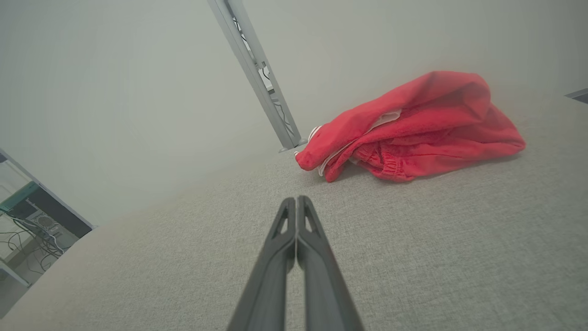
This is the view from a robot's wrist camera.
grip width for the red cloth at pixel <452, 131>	0.094 m
